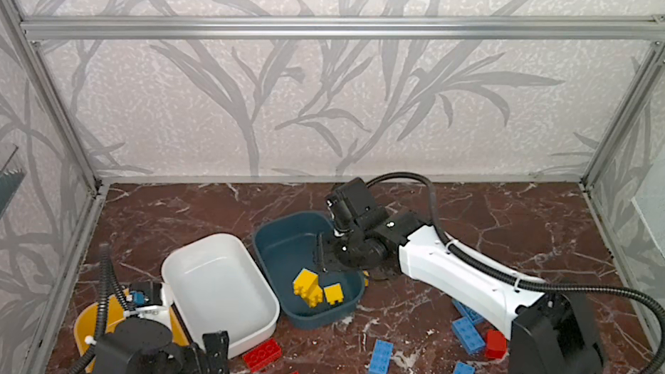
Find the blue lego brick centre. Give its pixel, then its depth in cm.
(381, 359), 93.5 cm
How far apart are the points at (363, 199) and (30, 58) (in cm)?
70.6
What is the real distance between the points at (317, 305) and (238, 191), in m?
0.365
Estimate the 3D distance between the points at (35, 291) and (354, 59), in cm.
78.4
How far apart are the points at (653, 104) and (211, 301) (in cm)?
96.6
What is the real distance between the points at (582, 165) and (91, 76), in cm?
111.4
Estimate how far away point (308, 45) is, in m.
1.013
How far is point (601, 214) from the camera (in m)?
1.223
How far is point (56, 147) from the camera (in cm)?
112.9
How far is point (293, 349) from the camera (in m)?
0.962
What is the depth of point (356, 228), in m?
0.730
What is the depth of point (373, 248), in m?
0.686
